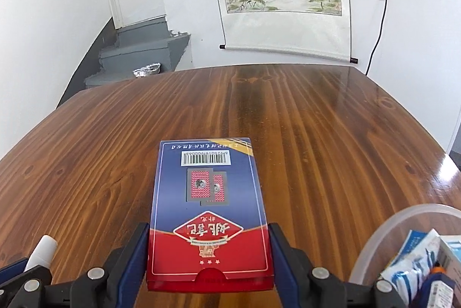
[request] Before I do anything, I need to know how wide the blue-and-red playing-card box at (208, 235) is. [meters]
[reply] 0.052 m.
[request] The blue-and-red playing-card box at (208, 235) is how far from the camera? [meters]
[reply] 0.099 m.
